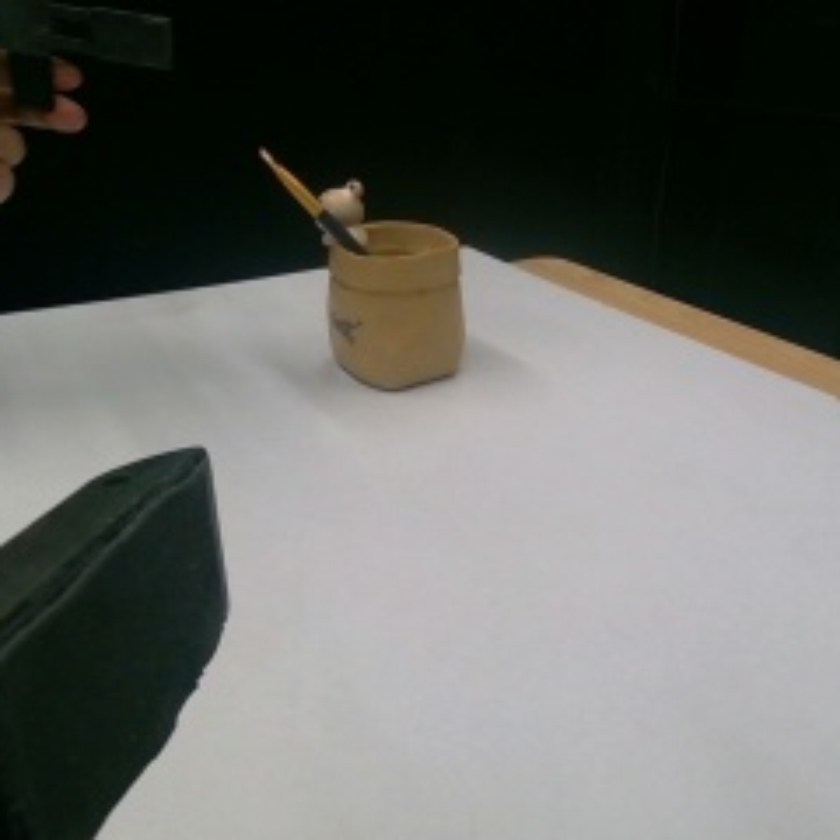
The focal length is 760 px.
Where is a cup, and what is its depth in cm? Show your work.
Location: (393, 285)
Edge pixels: (330, 306), (460, 306)
Size in pixels = 460 − 330 = 130 px
Actual size ≈ 7.1 cm
Distance = focal length × actual size ÷ size in pixels = 760 × 7.1 ÷ 130 = 41.5 cm
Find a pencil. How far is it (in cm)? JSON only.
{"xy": [348, 236], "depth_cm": 41.7}
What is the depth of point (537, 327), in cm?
52.8
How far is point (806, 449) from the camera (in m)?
0.380
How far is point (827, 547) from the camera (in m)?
0.307
